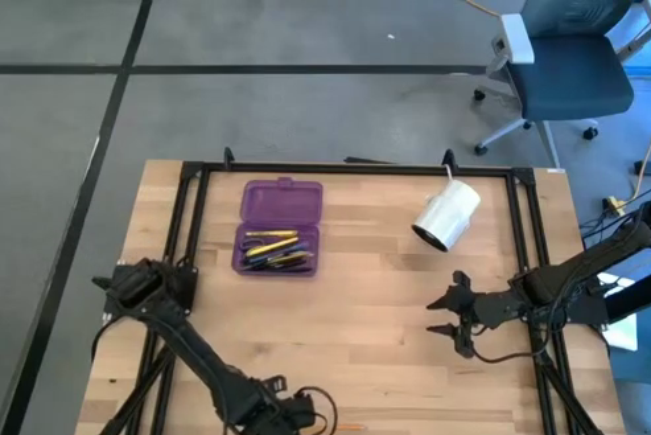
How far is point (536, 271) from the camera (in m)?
0.789
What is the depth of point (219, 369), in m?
0.655
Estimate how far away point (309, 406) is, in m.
0.786
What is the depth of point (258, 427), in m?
0.674
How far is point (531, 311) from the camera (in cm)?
77.6
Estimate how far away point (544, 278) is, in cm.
78.0
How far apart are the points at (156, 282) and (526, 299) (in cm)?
65.0
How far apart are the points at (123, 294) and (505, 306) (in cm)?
63.8
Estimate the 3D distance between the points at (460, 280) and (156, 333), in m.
0.596
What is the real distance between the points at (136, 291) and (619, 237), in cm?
81.1
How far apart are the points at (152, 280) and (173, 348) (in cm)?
11.7
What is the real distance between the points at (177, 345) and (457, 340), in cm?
51.7
